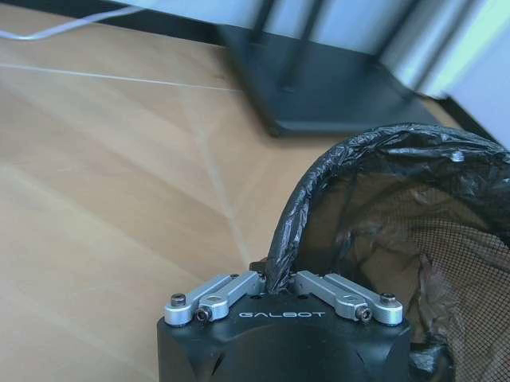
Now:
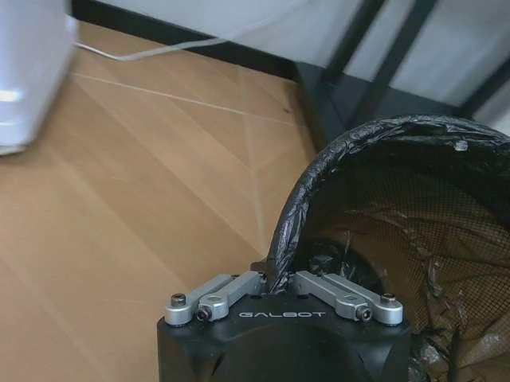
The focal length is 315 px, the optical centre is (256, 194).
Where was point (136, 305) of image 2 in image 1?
[122, 289]
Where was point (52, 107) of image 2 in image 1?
out of view
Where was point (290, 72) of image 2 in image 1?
[215, 37]
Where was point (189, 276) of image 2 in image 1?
[165, 251]
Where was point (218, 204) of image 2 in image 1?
[176, 178]
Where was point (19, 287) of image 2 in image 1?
out of view
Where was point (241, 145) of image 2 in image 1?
[183, 117]
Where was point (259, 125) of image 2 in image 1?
[196, 94]
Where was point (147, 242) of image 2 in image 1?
[115, 228]
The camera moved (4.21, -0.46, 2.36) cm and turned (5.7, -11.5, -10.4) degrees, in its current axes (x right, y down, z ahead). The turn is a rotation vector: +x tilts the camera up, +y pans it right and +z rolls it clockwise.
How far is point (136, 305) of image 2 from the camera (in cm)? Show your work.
Match in image 1: (122, 289)
Lens distortion: small
Without the rotation = (122, 289) rotated by (-5.7, 11.5, 10.4) degrees = (172, 297)
Shift in x = 172 - 136 = 36 px
Pixels from centre = 172 - 256 = -84 px
Depth = (focal length × move right - pixels from centre × move ahead) / shift = (315 × 4.21 - (-84) × 2.36) / 36 = (1326.15 - (-198.24)) / 36 = 1524.39 / 36 = 42.3 cm
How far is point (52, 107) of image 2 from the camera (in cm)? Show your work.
Match in image 1: out of view, so can't triangulate
Depth ≈ 58.7 cm
